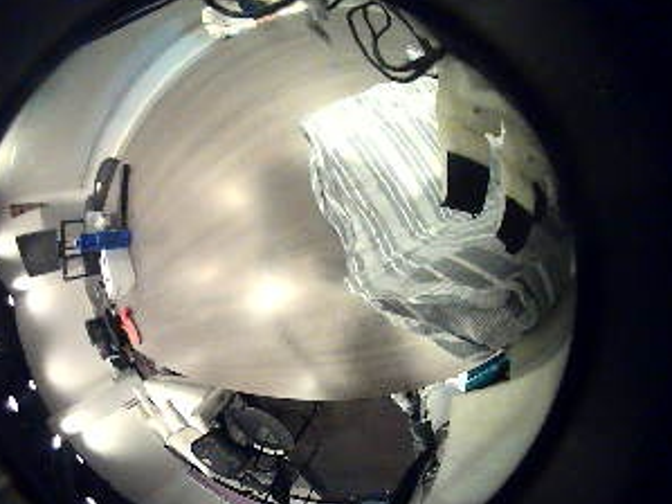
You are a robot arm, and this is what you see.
the spot at 178,356 camera depth ... 306 mm.
closer one (the spot at 169,390, the spot at 151,196) ... The spot at 151,196.
lens-to-spot at 306,313 distance ... 268 mm.
depth at the spot at 185,172 ... 291 mm.
